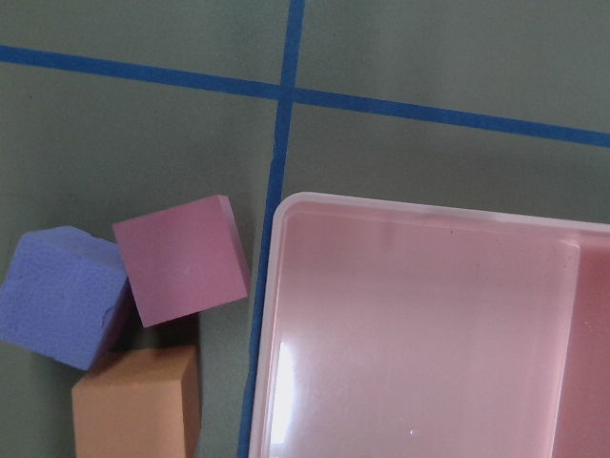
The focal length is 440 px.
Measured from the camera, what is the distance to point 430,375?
1.053ft

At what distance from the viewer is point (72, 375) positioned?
11.78 inches

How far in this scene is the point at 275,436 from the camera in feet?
1.032

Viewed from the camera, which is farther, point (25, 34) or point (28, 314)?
point (25, 34)

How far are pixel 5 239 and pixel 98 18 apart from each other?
157 millimetres

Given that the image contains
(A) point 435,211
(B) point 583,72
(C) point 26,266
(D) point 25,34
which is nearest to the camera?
(A) point 435,211

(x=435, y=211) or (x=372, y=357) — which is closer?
(x=435, y=211)

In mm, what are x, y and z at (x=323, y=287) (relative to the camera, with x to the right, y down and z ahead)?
(13, 42, 309)

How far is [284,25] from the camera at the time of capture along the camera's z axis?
0.295m

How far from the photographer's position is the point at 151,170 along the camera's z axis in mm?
294

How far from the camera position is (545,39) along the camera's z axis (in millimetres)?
312

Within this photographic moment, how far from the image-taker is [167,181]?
29.6 centimetres

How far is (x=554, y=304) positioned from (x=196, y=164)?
278 mm

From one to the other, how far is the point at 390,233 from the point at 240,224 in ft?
0.344

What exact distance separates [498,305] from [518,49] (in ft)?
0.605

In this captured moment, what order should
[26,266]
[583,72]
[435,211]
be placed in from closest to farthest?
[435,211] → [26,266] → [583,72]

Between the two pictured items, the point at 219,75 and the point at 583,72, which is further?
the point at 583,72

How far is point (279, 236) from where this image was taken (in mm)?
204

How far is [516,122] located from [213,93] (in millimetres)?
214

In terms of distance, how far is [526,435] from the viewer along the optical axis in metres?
0.331

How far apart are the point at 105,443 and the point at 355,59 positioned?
0.283 metres

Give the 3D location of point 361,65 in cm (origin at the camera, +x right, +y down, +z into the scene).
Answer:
(3.9, -11.1, 30.2)

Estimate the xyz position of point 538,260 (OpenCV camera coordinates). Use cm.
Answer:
(17.1, 2.4, 32.2)
